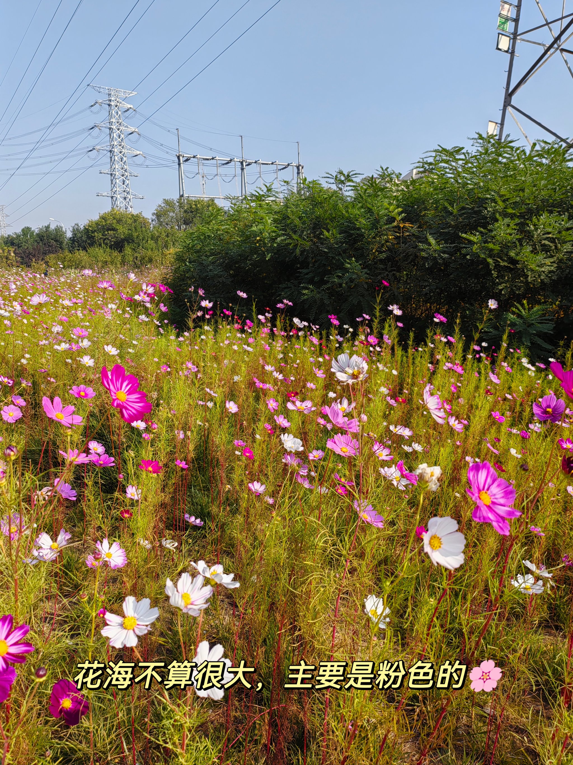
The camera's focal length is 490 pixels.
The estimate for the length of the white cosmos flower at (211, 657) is 2.3 in.
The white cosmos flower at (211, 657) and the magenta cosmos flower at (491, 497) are 12.6 in apart.
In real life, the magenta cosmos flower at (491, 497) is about 3.1 in long.
